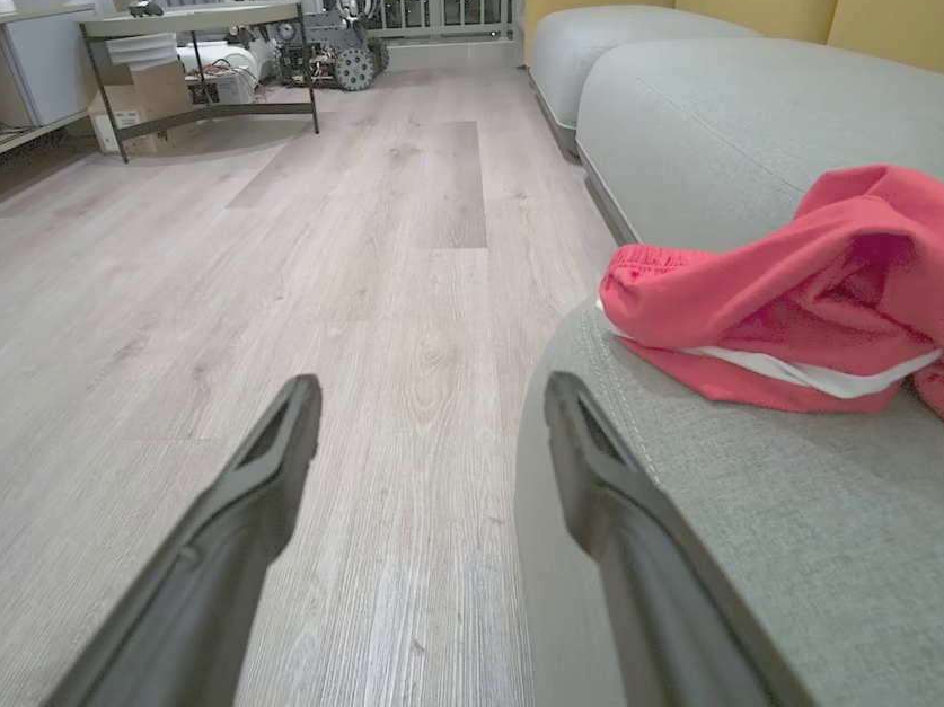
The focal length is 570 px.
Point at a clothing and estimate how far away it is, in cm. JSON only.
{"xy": [897, 288], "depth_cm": 23.2}
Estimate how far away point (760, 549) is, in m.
0.230
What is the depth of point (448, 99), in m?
2.664
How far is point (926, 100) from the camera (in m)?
0.752
